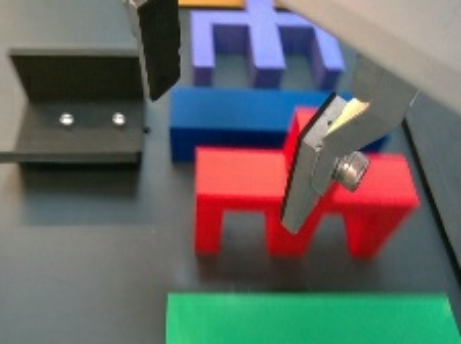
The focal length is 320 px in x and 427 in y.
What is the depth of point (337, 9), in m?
0.065
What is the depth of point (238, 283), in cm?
26.2
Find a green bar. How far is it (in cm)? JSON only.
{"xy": [210, 338], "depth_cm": 20.8}
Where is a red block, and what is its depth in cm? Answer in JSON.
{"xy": [248, 181], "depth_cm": 22.1}
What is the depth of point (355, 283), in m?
0.267
